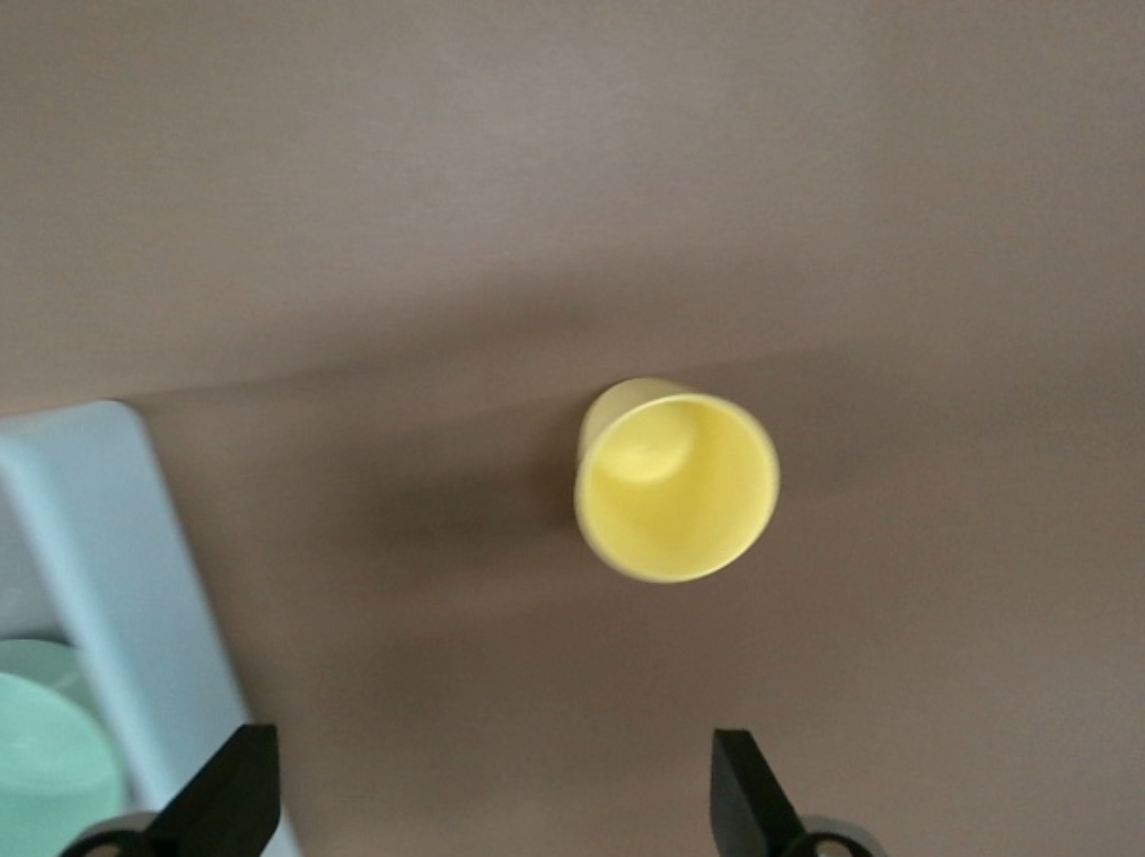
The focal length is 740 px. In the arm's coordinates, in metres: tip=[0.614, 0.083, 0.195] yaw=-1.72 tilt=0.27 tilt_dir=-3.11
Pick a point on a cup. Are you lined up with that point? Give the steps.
Cup: at (676, 492)
Going straight down, the gripper lands at: (501, 444)
Error right in the picture ≈ 0.083 m
Error up in the picture ≈ -0.022 m
Picture right, in the arm's axes = (cos(yaw), sin(yaw)) = (cos(-1.72), sin(-1.72)) = (-0.149, -0.989)
Picture up, in the arm's axes = (-sin(yaw), cos(yaw)) = (0.989, -0.149)
Move = error right * picture right + error up * picture up = 0.083 * (-0.149, -0.989) + (-0.022) * (0.989, -0.149) = (-0.034, -0.079) m
Target = tip + move = (0.614, 0.083) + (-0.034, -0.079) = (0.580, 0.004) m
Distance to move = sqrt((-0.034)^2 + (-0.079)^2) = 0.086 m
Lined up (within 0.02 m)? 0.086 >= 0.02, so no
